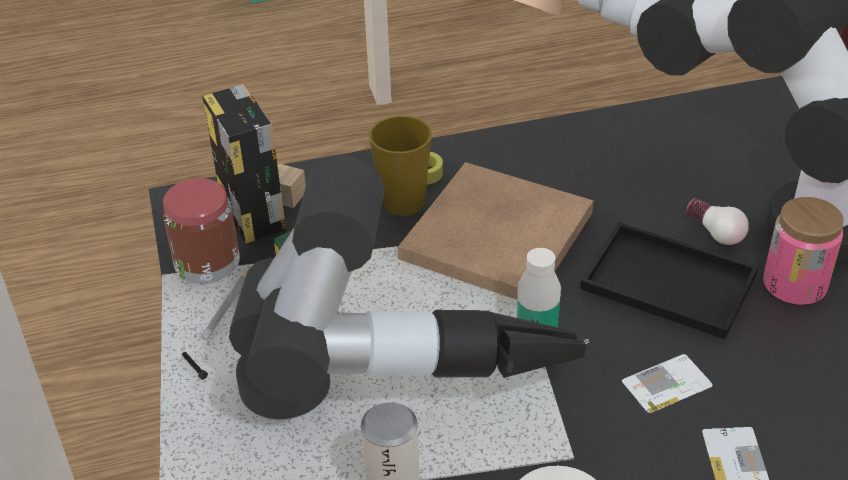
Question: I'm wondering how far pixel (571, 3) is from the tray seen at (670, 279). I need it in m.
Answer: 2.28 m

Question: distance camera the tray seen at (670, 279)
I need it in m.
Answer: 1.42 m

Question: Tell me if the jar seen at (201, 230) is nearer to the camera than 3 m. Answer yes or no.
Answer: yes

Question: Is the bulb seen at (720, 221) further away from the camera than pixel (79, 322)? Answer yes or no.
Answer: no

